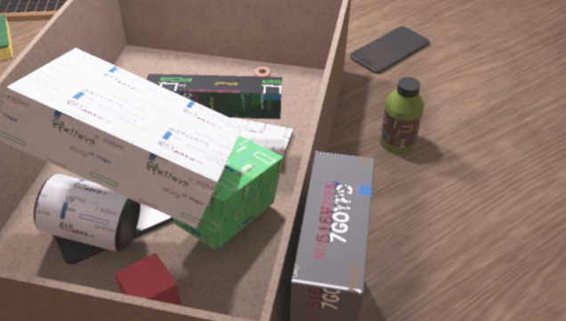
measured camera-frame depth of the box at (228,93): 799mm.
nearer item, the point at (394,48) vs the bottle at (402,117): The bottle at (402,117).
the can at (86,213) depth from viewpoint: 697mm.
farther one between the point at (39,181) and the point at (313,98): The point at (313,98).
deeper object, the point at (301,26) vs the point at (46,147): The point at (301,26).
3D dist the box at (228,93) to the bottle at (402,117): 243mm.
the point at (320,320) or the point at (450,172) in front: The point at (320,320).
